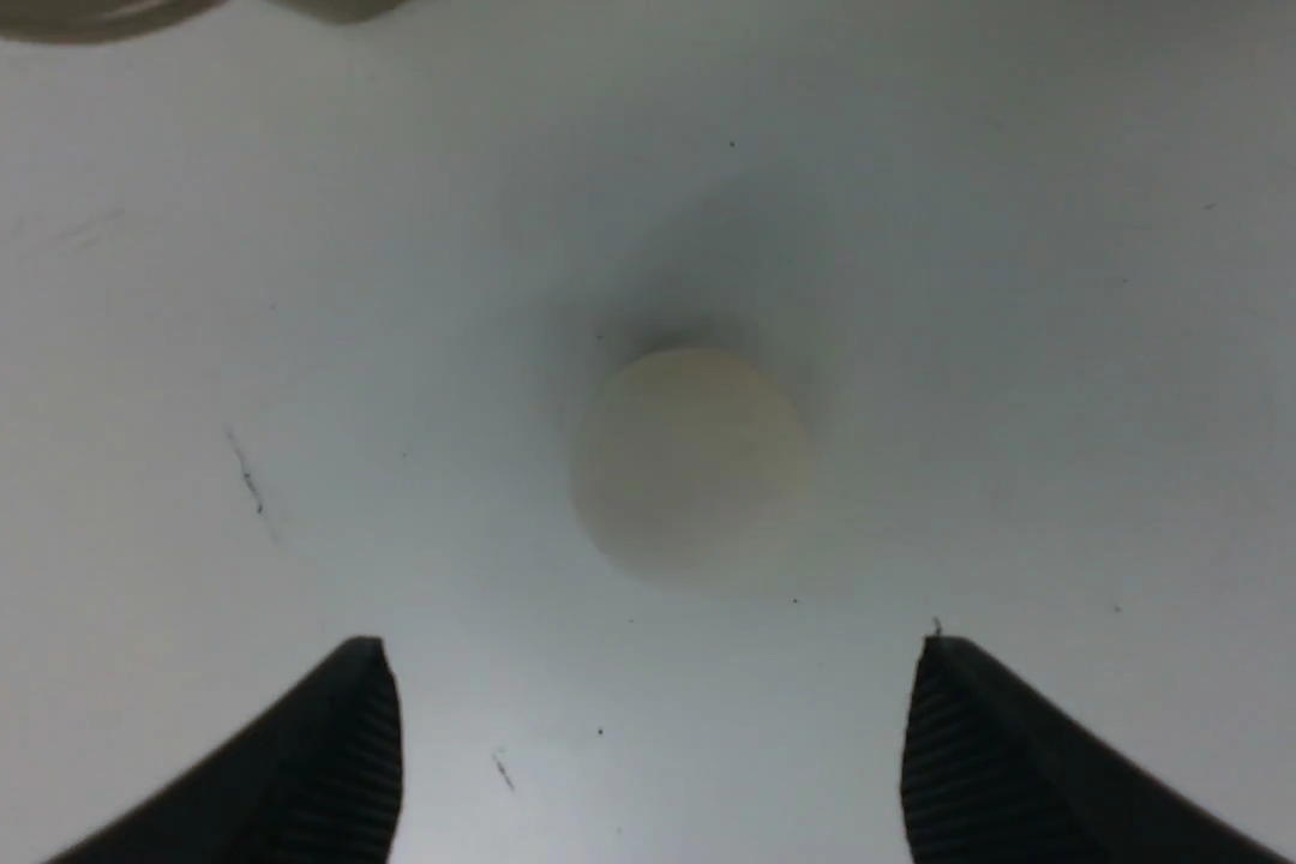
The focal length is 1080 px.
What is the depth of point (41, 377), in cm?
21.9
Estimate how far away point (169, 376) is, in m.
0.218
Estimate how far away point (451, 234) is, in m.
0.218
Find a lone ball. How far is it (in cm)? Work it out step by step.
Location: (691, 461)
Opposite edges: (569, 452), (816, 479)
Size in pixels = √((816 − 569)² + (479 − 452)²) = 248 px
Actual size ≈ 4.9 cm
Distance from the camera = focal length × actual size / size in pixels = 1080 × 4.9 / 248 = 21.3 cm
